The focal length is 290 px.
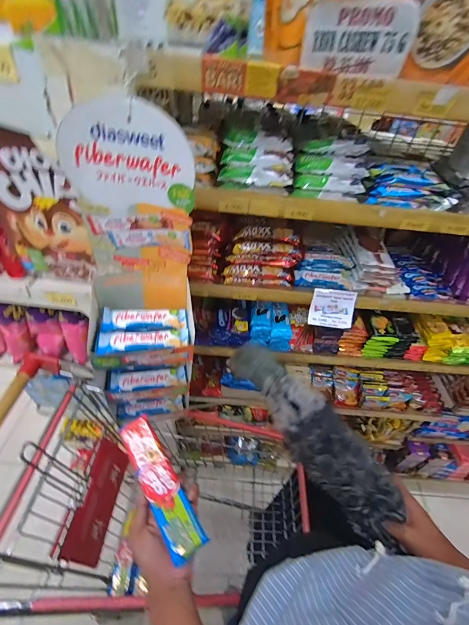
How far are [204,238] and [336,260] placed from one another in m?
0.30

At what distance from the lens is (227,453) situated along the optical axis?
1.28 m

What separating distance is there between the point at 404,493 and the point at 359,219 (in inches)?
18.37

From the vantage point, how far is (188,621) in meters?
0.35

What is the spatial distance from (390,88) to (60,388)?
0.96 m

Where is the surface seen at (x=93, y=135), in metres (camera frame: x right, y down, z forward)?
(-0.164, -0.207, 0.341)

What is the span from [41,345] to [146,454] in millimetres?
426

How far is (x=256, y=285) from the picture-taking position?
646 mm

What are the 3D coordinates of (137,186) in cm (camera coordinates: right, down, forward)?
(-12.7, -16.4, 38.1)

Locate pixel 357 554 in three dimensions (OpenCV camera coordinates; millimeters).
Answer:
(164, 322, 390)

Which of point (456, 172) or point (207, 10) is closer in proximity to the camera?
point (207, 10)

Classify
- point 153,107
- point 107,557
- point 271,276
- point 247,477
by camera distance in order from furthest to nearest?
point 247,477, point 107,557, point 271,276, point 153,107

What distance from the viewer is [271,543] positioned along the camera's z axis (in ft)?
2.75

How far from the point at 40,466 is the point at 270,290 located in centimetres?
57.5

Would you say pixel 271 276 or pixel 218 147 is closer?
pixel 218 147

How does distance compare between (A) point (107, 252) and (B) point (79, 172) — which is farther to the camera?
(A) point (107, 252)

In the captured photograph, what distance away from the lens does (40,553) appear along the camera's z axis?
1.851ft

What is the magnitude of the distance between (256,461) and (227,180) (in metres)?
1.19

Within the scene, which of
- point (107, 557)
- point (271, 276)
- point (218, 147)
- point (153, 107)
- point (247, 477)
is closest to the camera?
point (153, 107)

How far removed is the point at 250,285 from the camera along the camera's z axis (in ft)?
2.12

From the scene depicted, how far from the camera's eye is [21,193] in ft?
1.42

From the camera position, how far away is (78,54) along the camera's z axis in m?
0.29

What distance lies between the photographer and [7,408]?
0.60 m
